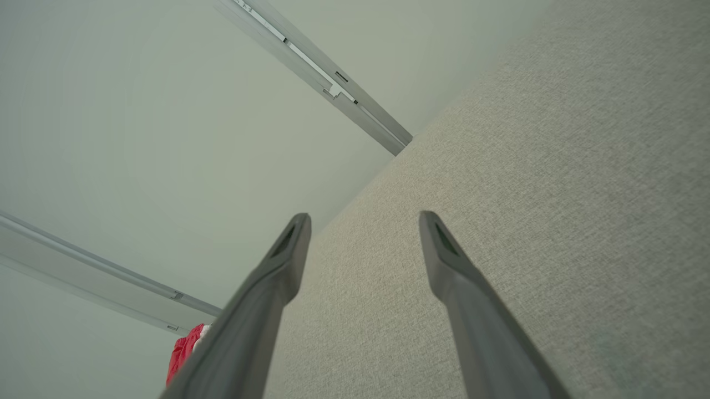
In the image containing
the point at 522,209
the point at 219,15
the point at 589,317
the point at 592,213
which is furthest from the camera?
the point at 219,15

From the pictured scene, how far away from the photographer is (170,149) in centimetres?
71.9

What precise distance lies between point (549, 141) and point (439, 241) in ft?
0.64

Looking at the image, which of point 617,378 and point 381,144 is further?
point 381,144

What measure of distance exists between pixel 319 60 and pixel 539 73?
0.49 m

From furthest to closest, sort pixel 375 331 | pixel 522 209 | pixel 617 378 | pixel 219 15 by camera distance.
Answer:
pixel 219 15, pixel 375 331, pixel 522 209, pixel 617 378

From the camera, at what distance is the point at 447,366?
0.19 m

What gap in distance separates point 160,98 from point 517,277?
79.2 cm

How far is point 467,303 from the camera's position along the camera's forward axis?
0.236 ft

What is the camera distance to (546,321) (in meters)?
0.16

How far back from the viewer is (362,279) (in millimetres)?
318

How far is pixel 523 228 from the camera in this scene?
197mm

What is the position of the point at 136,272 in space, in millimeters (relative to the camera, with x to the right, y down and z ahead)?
(-794, 267, 976)

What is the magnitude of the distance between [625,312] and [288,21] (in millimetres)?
697

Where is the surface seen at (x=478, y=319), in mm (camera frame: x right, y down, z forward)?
(31, 30, 67)

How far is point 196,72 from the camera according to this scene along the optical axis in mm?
618

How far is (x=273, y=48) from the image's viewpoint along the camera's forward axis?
2.008ft

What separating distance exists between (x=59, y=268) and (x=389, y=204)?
1189mm

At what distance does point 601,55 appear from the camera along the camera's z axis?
0.744 ft

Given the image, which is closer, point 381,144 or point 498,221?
point 498,221

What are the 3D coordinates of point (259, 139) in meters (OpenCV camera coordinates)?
(-0.251, -0.159, 0.724)

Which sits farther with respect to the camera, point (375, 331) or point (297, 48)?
point (297, 48)

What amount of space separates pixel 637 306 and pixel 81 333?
4.608ft
